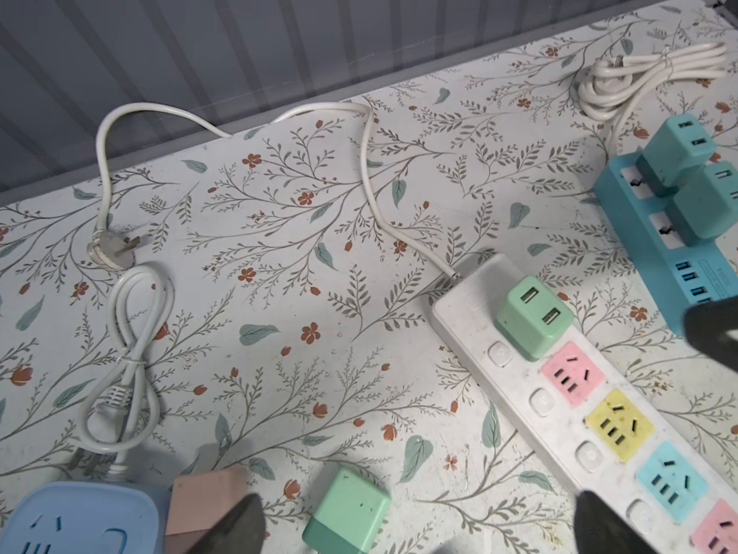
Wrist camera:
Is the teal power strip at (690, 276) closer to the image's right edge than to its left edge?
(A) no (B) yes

(B)

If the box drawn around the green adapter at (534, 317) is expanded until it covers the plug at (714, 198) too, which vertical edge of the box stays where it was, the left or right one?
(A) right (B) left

(B)

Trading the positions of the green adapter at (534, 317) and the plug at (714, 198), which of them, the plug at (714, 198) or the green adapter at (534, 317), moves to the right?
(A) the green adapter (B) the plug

(A)

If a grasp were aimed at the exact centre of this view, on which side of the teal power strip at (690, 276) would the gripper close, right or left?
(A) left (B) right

(A)

